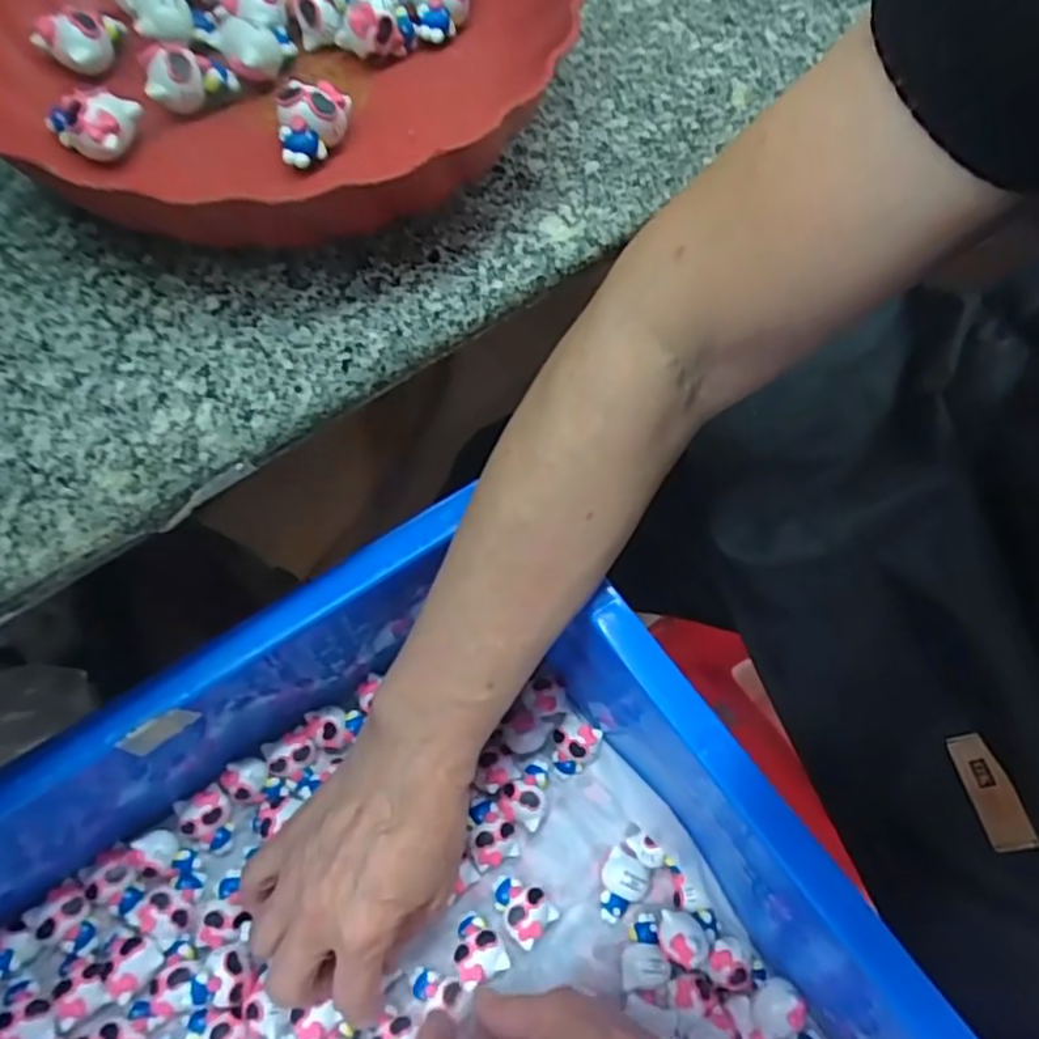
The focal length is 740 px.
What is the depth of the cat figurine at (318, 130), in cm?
28.7
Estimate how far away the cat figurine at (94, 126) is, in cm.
27.9
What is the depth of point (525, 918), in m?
0.37
